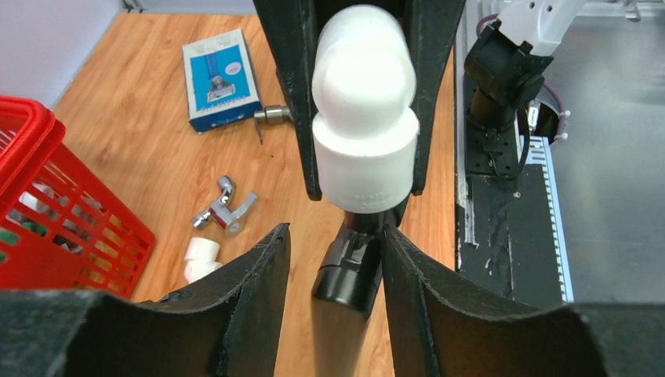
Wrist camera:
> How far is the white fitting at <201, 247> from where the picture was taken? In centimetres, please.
~42.1 cm.
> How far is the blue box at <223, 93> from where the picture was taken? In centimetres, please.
~55.0 cm.
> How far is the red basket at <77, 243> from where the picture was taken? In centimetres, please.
~32.9 cm.
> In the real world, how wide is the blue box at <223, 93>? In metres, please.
~0.113 m.
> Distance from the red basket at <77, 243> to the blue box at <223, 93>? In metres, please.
~0.312 m.
